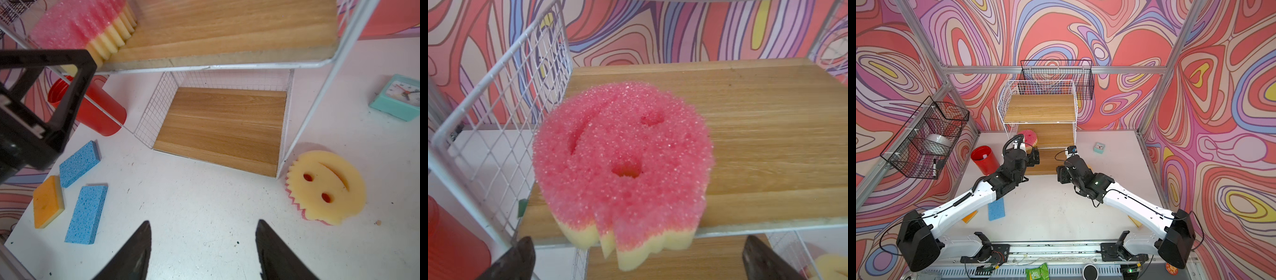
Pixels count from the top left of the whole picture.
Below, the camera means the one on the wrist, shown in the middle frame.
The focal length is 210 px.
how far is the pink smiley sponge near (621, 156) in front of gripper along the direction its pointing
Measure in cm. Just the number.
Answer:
3.0
